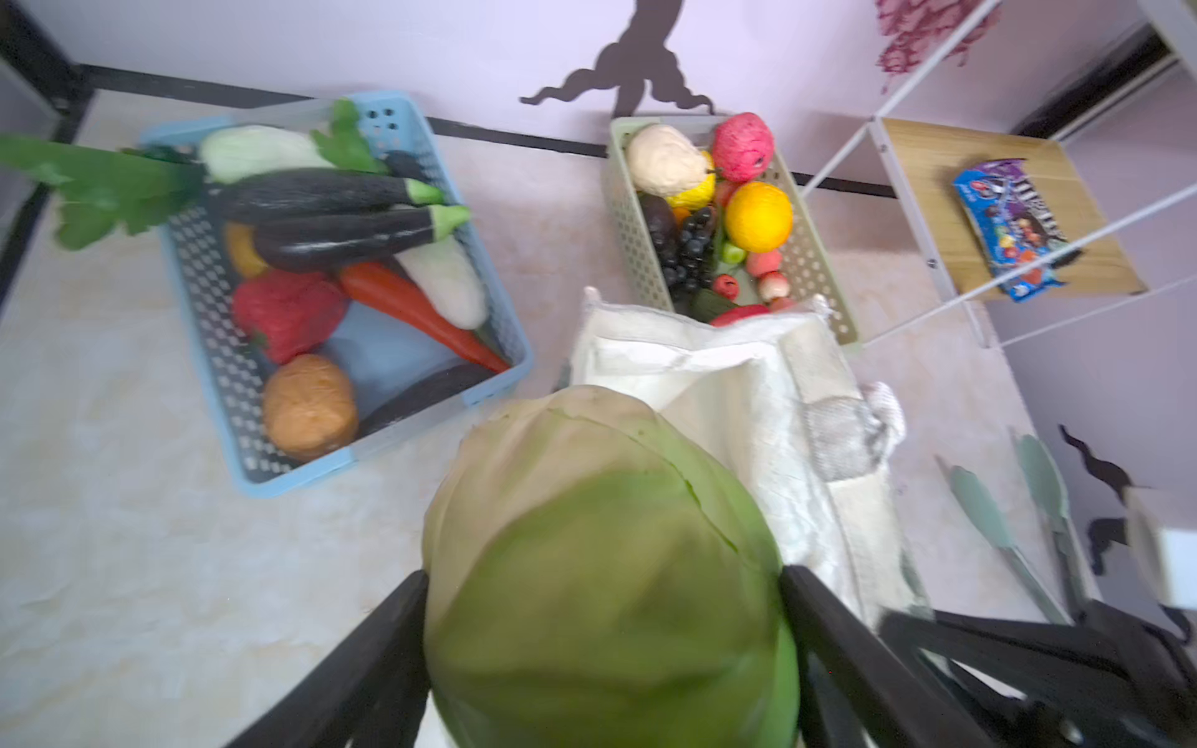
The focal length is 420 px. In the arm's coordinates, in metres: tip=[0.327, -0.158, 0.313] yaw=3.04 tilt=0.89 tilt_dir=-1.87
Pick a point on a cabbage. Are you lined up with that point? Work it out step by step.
Cabbage: pixel (583, 485)
Where the gripper would land, going straight down: (600, 598)
Gap right in the picture ≈ -0.009 m
Gap up in the picture ≈ 0.020 m
Picture right, in the arm's axes = (cos(yaw), sin(yaw)) = (cos(3.04), sin(3.04)) = (-0.995, 0.101)
Picture up, in the arm's axes = (-sin(yaw), cos(yaw)) = (-0.101, -0.995)
Move = gap right × picture right + gap up × picture up = -0.009 × (-0.995, 0.101) + 0.020 × (-0.101, -0.995) = (0.007, -0.021) m
Goal = tip + move = (0.327, -0.158) + (0.007, -0.021) = (0.334, -0.179) m
Length of the move = √(0.007² + (-0.021)²) = 0.022 m
Lined up (within 0.02 m)? 0.022 ≥ 0.02, so no
